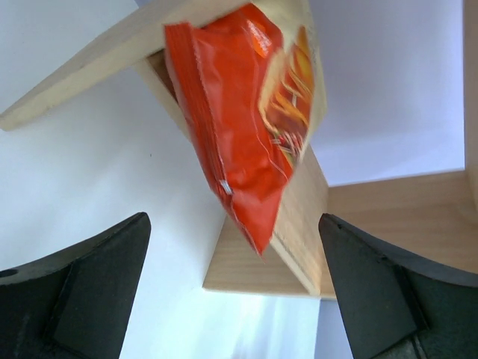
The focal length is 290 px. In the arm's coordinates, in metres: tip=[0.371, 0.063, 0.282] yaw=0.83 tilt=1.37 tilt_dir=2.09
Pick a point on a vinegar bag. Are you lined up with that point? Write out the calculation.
Vinegar bag: pixel (244, 71)
Spot straight below the gripper: (11, 247)
Error right in the picture ≈ -0.001 m
Error up in the picture ≈ 0.090 m
Picture right, in the arm's axes = (cos(yaw), sin(yaw)) = (cos(0.83), sin(0.83)) = (0.675, 0.738)
Picture up, in the arm's axes = (-sin(yaw), cos(yaw)) = (-0.738, 0.675)
Move = error right × picture right + error up × picture up = -0.001 × (0.675, 0.738) + 0.090 × (-0.738, 0.675) = (-0.067, 0.060) m
Target = tip + move = (0.371, 0.063) + (-0.067, 0.060) = (0.304, 0.123) m
Distance to move = √((-0.067)² + 0.060²) = 0.090 m
Lined up (within 0.02 m)? 0.090 ≥ 0.02, so no
